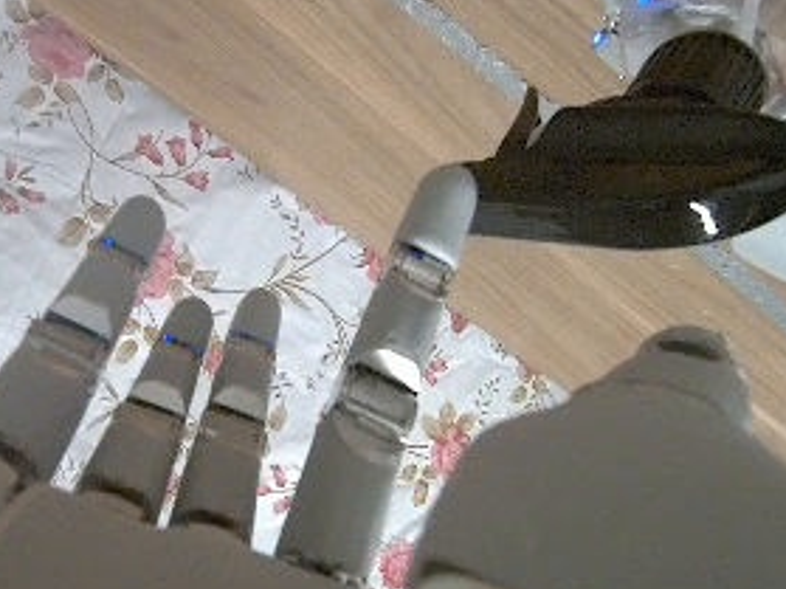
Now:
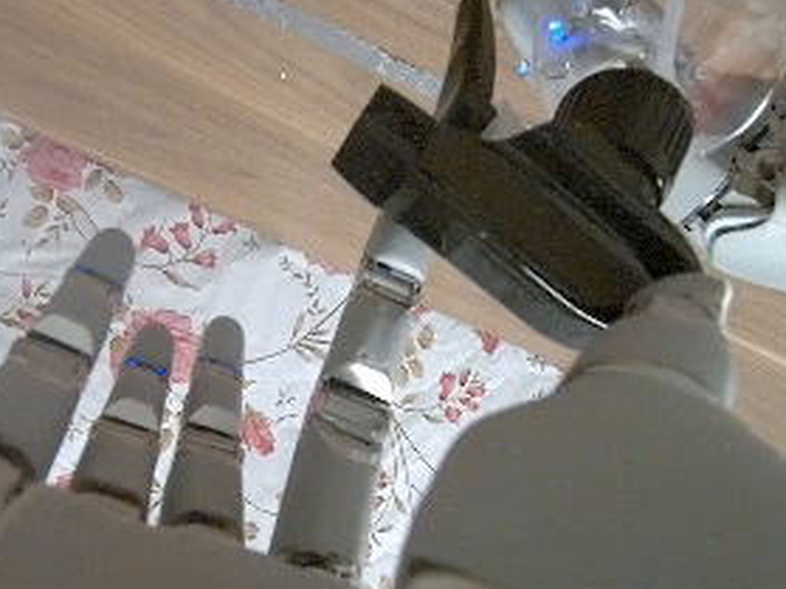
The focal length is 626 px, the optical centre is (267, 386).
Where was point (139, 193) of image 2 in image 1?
[141, 97]
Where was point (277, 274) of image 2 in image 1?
[266, 210]
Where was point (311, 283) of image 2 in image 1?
[298, 227]
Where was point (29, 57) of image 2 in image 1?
out of view
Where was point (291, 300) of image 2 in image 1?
[275, 239]
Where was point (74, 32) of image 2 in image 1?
out of view
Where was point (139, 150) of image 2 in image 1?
[149, 50]
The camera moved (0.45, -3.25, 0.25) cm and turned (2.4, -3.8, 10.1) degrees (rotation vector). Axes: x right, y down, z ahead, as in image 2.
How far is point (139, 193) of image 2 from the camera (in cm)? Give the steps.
In image 1: (141, 97)
Lens distortion: small, but non-square pixels can throw off triangulation
Depth ≈ 61.1 cm
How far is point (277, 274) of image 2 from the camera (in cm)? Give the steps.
In image 1: (266, 210)
Lens distortion: small, but non-square pixels can throw off triangulation
Depth ≈ 63.1 cm
